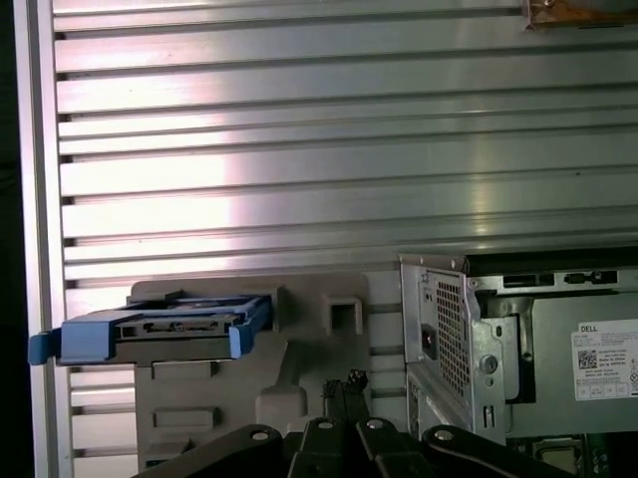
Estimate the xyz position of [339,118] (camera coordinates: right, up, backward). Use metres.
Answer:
(0.019, 0.119, -0.373)

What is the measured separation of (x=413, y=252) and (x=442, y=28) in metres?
0.216

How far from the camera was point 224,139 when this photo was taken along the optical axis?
372 mm

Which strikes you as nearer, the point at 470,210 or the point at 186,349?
the point at 186,349

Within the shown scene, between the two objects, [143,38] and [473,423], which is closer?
[473,423]

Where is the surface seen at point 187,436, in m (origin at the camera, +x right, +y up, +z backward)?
(-0.120, -0.177, -0.357)

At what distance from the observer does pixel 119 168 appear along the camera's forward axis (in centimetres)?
37.2

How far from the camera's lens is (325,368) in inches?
14.33

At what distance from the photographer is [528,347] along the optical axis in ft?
0.663

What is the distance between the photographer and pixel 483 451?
101mm

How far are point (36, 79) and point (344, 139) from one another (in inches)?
11.87

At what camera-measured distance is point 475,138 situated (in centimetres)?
37.3

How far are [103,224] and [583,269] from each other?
0.383 metres

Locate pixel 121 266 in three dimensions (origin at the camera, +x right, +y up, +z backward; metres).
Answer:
(-0.187, -0.022, -0.370)

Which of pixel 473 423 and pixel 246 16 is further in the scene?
pixel 246 16

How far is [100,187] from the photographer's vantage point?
1.219 ft

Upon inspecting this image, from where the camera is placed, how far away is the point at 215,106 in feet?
1.221

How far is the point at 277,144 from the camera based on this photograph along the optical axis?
372 mm

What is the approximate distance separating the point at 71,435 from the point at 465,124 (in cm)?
47.5

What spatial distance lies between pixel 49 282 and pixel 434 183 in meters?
0.377

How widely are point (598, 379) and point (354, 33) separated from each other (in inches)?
13.37
